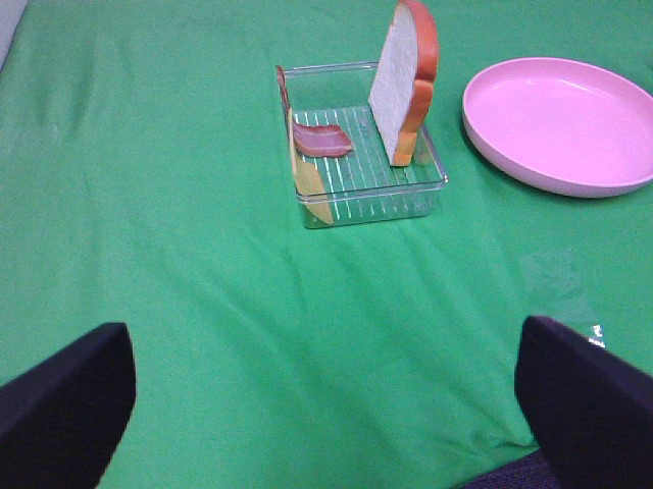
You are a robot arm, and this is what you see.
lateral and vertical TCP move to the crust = 0.091 m right / 0.077 m up
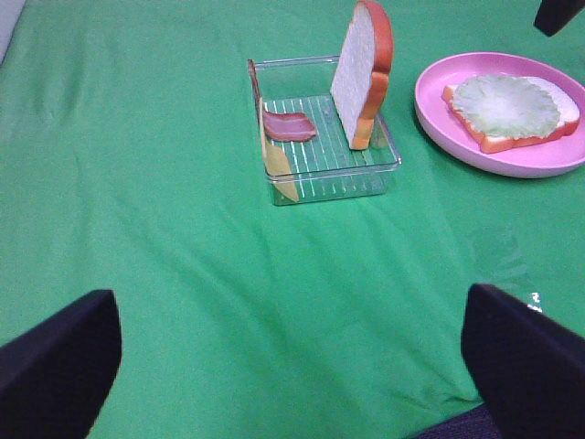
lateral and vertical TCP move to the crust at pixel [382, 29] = 0.092 m right / 0.070 m up
